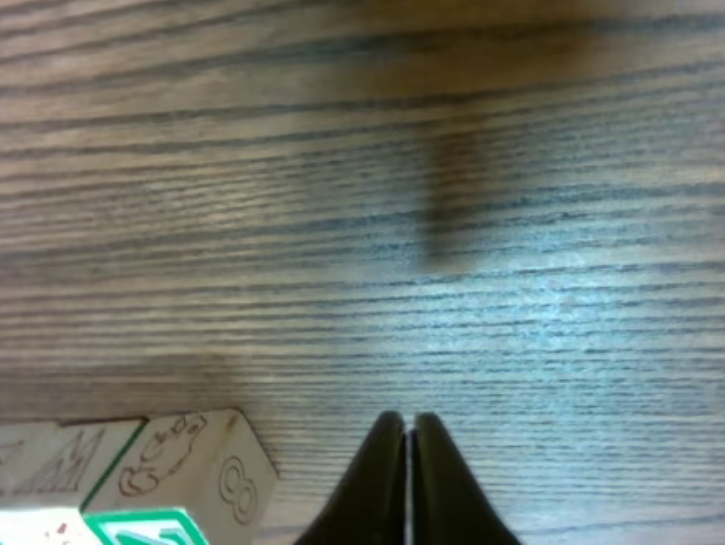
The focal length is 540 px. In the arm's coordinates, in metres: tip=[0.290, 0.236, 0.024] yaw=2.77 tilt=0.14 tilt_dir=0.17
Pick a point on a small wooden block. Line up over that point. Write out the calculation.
Small wooden block: pixel (184, 494)
Going straight down, the gripper lands at: (423, 331)
Offset right in the picture ≈ -0.052 m
Offset up in the picture ≈ -0.034 m
Picture right, in the arm's axes = (cos(yaw), sin(yaw)) = (cos(2.77), sin(2.77)) = (-0.932, 0.363)
Picture up, in the arm's axes = (-sin(yaw), cos(yaw)) = (-0.363, -0.932)
Move = offset right * picture right + offset up * picture up = -0.052 * (-0.932, 0.363) + (-0.034) * (-0.363, -0.932) = (0.061, 0.013) m
Target = tip + move = (0.290, 0.236) + (0.061, 0.013) = (0.351, 0.249) m
Length of the move = sqrt(0.061^2 + 0.013^2) = 0.062 m
Lined up already (within 0.02 m)? 0.062 >= 0.02, so no
